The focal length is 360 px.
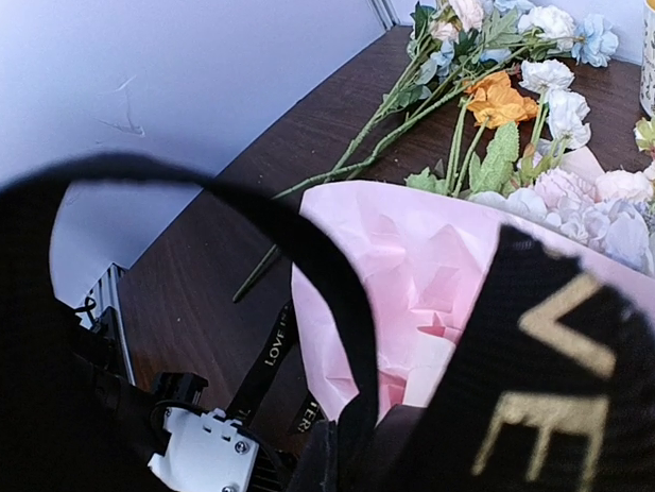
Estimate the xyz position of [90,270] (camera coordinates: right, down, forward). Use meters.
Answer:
(-0.442, 0.046, 0.573)

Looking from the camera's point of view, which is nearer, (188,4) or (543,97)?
(543,97)

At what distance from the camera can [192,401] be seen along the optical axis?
20.3 centimetres

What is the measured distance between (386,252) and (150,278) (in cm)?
42.2

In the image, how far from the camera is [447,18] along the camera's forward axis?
0.363 meters

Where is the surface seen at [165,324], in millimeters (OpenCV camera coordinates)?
(-206, 99, 418)

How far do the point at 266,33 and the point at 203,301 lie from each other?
1.492 feet

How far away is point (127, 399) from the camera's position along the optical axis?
175mm

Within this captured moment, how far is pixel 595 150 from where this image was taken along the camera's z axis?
26.3cm

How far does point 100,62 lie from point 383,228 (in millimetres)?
513

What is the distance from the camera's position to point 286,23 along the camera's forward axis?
0.551m

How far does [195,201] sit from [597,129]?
1.821 feet

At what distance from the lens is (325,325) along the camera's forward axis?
0.683 feet

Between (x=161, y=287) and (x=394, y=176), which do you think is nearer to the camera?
(x=394, y=176)

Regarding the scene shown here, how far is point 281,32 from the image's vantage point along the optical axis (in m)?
0.555

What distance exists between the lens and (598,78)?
303 mm

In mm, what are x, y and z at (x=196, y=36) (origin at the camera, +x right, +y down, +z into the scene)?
(-211, -334, 485)

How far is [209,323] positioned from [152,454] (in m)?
0.217

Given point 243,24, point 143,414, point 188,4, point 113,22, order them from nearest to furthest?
point 143,414, point 113,22, point 188,4, point 243,24

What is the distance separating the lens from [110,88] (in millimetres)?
453

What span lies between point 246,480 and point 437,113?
39.8 centimetres

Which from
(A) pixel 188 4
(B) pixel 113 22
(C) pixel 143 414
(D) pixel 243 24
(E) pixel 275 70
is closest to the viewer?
(C) pixel 143 414
